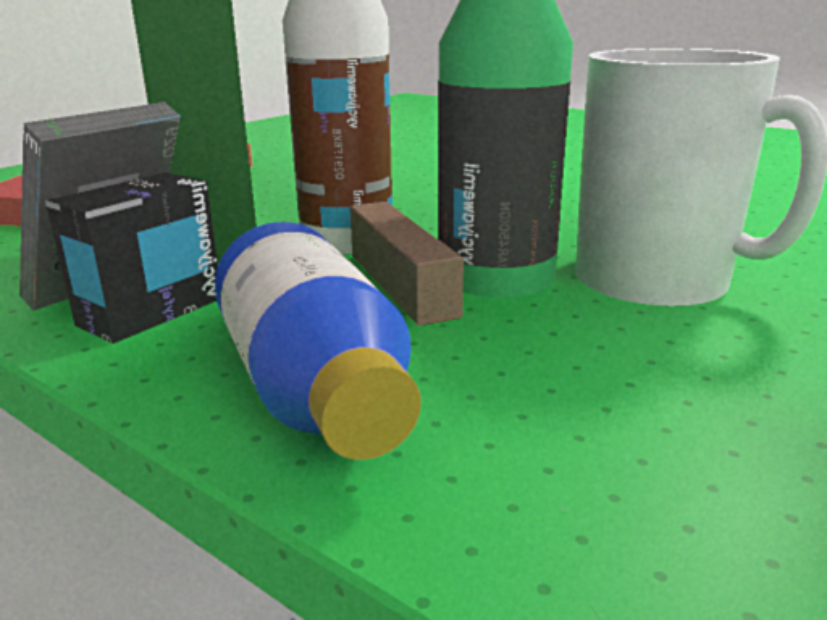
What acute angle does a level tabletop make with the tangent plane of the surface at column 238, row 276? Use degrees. 52
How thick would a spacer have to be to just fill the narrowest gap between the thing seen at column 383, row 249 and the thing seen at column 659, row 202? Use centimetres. 7.2
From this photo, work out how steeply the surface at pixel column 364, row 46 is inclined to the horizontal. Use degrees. 90
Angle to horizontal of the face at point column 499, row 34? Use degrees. 62
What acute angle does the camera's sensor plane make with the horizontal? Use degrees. 65
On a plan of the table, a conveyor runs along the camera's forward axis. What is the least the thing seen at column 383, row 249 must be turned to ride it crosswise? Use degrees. 68
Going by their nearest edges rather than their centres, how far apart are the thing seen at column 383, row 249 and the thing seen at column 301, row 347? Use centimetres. 3.0
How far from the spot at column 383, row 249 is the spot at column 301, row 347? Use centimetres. 13.7
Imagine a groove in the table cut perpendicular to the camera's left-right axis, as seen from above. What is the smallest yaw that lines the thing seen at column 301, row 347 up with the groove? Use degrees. 23
